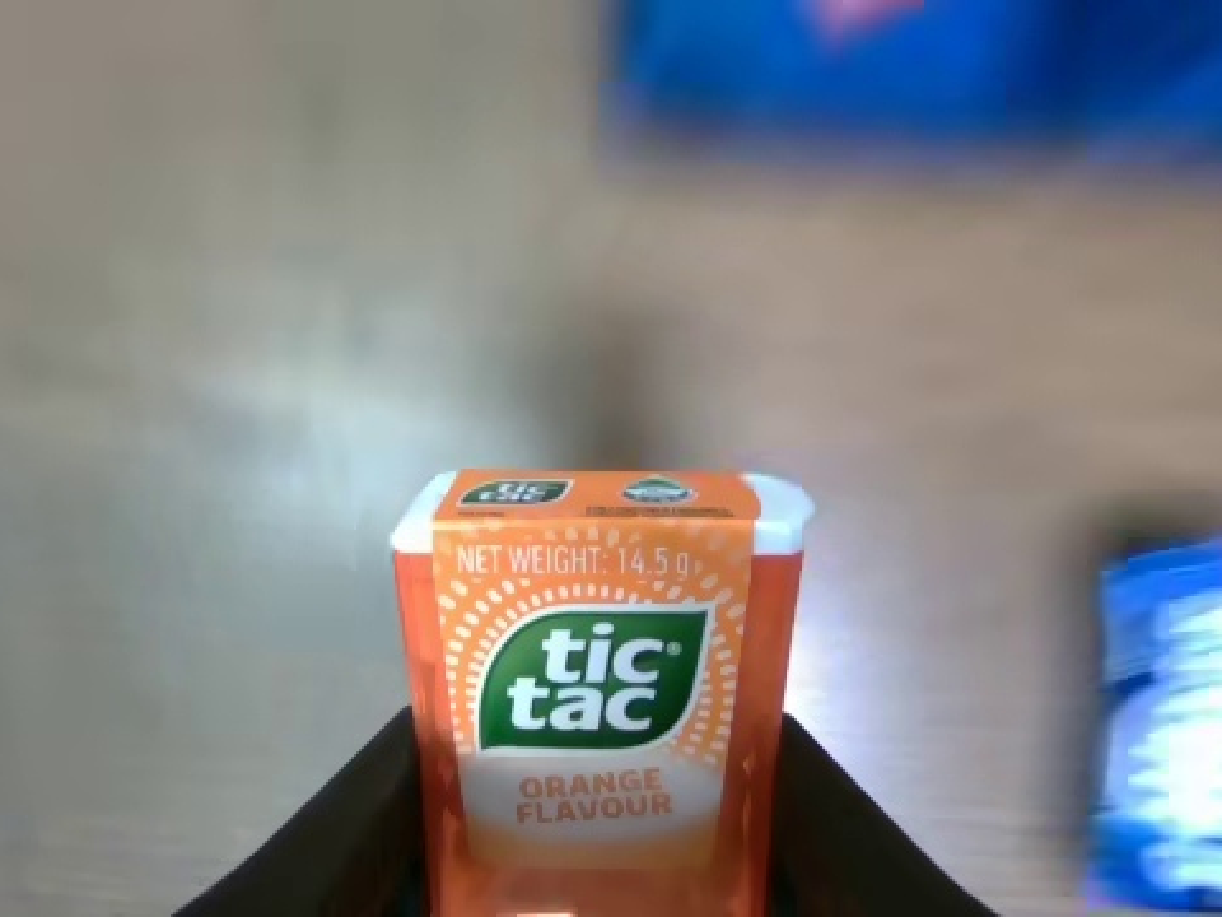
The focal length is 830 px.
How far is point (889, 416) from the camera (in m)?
0.201
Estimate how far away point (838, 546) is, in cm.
20.1
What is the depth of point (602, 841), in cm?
8.0
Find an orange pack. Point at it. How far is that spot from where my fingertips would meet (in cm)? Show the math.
Where the fingertips would meet: pixel (582, 766), depth ≈ 9.6 cm
Orange pack: pixel (594, 582), depth ≈ 7.5 cm
Forward = object depth - fingertip depth = 7.5 - 9.6 = -2.1 cm
Right of the fingertips ≈ 0.1 cm
Down from the fingertips ≈ -2.5 cm
Total distance = sqrt(forward^2 + right^2 + down^2) = sqrt((-2.1)^2 + 0.1^2 + (-2.5)^2) = 3.3 cm
